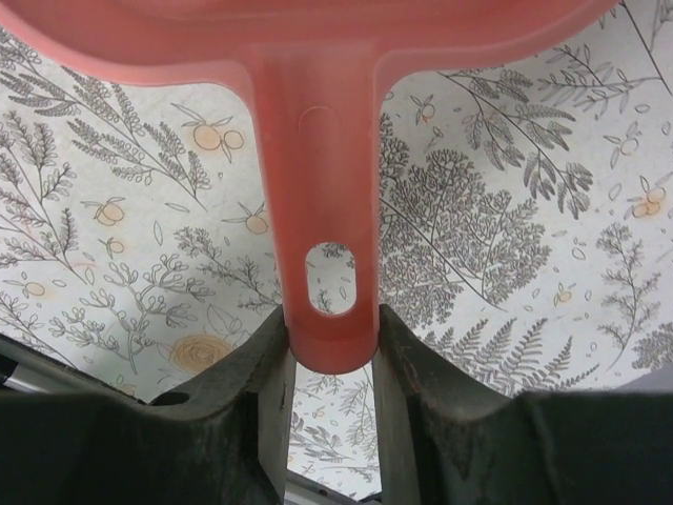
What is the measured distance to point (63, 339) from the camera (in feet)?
0.847

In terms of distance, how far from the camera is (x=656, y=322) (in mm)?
285

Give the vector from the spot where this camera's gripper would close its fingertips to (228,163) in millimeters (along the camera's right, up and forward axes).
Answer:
(-46, 59, 49)

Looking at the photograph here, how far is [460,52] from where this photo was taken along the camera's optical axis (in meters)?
0.087

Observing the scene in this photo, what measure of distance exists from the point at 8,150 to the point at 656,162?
0.288 meters

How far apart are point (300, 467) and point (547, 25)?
36.5cm

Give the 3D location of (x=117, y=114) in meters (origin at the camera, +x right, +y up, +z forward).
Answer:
(-0.088, 0.055, 0.181)

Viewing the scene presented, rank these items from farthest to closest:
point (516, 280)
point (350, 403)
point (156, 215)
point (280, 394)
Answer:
point (350, 403) > point (516, 280) > point (156, 215) > point (280, 394)

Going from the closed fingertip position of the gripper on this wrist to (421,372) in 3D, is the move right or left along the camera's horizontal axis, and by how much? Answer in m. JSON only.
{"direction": "right", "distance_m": 0.017}

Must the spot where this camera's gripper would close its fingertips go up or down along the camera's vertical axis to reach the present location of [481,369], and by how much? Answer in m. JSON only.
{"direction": "down", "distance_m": 0.059}

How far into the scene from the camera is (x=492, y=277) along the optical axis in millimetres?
251

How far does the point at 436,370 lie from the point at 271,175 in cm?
5.3

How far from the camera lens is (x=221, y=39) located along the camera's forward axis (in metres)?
0.089

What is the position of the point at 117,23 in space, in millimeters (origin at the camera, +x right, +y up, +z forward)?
(-43, 45, 90)

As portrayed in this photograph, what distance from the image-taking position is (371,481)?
1.289ft

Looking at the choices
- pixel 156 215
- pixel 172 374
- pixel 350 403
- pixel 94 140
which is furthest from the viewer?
pixel 350 403

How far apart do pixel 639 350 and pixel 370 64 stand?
0.309 metres

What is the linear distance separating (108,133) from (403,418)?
6.68 inches

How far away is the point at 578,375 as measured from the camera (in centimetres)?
31.4

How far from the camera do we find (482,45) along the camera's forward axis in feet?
0.282

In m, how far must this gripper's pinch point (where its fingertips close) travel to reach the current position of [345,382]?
0.166

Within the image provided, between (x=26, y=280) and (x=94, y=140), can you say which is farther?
(x=26, y=280)

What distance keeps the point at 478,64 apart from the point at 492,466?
0.248 feet

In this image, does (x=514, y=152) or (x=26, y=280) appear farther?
(x=26, y=280)

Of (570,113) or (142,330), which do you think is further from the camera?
(142,330)

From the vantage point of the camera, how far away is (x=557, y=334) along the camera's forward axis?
0.286 m

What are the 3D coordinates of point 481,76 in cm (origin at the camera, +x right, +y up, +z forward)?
(5.8, 7.0, 18.2)
